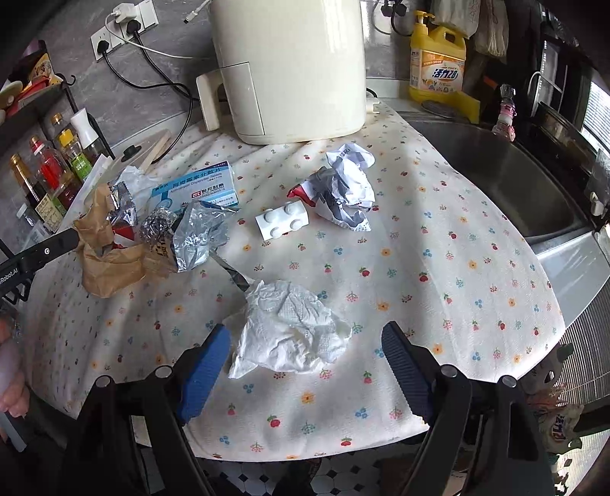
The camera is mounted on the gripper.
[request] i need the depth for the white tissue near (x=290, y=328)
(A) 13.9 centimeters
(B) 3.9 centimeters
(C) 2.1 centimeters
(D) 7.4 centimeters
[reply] (A) 13.9 centimeters
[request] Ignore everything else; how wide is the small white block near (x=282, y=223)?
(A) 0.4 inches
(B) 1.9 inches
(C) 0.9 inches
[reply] (C) 0.9 inches
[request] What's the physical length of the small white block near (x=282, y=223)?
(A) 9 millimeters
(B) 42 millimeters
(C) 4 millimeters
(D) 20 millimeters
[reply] (B) 42 millimeters
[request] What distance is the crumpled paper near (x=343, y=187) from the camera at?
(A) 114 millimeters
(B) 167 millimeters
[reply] (B) 167 millimeters
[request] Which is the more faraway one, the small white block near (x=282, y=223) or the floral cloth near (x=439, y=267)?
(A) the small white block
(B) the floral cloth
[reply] (A) the small white block
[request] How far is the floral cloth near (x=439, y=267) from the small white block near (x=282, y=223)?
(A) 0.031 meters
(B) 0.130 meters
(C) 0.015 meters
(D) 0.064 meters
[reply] (B) 0.130 meters
